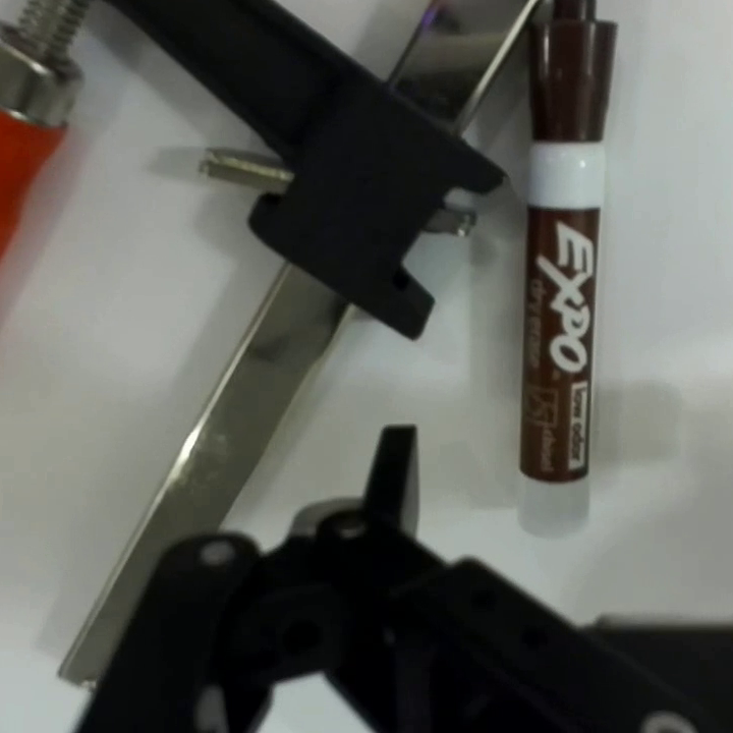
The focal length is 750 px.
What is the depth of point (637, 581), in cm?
19.7
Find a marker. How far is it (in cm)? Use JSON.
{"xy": [572, 39], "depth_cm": 14.0}
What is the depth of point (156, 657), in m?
0.087
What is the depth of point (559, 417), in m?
0.161
